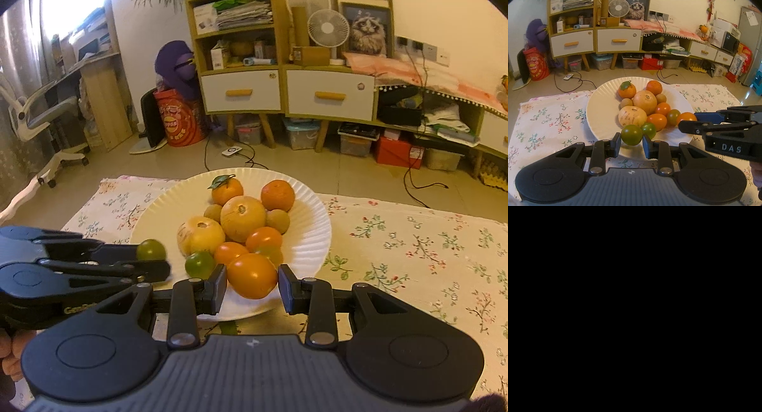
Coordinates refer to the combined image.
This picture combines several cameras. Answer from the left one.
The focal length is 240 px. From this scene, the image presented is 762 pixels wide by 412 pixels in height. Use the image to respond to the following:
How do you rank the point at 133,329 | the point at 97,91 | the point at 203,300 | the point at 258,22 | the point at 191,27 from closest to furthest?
the point at 133,329, the point at 203,300, the point at 258,22, the point at 191,27, the point at 97,91

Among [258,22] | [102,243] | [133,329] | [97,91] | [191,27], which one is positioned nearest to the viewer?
[133,329]

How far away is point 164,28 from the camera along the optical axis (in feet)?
3.326

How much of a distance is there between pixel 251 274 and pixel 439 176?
3.679ft

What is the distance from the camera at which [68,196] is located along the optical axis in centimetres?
110.0

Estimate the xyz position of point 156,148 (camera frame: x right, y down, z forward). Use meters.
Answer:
(-0.568, -0.398, 1.289)

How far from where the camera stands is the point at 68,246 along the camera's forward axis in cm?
14.3

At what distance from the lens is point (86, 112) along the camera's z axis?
123.6cm

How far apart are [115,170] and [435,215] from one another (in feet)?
4.726

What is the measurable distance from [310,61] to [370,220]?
0.794 meters

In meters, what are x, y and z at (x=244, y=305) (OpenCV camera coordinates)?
(-0.006, 0.069, 0.173)

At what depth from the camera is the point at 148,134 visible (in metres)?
1.194

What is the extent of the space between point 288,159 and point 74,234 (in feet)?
3.119

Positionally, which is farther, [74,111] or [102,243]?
[74,111]

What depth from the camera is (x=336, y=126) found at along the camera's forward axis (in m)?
0.992

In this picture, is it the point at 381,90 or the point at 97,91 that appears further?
the point at 97,91

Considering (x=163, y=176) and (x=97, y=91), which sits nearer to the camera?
(x=163, y=176)

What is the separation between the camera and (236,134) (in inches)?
45.72

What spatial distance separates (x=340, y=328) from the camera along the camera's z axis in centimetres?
17.5

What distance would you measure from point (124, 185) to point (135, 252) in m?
0.262

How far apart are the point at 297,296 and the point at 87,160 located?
1.806 meters

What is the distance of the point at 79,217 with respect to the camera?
13.43 inches

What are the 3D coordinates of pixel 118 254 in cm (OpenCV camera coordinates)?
(-11.4, 3.3, 17.8)
